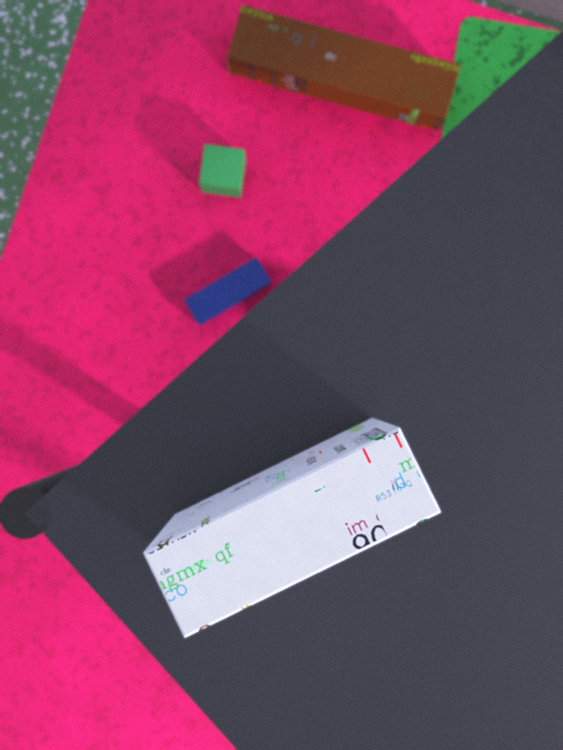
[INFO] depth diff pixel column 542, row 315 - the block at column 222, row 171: -37 centimetres
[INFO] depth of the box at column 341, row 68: 69 centimetres
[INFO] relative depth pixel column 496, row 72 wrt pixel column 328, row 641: 41 centimetres
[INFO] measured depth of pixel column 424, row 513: 24 centimetres
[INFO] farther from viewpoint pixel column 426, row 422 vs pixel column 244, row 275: pixel column 244, row 275
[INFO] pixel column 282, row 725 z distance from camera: 31 centimetres
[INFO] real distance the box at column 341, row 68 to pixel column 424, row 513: 53 centimetres
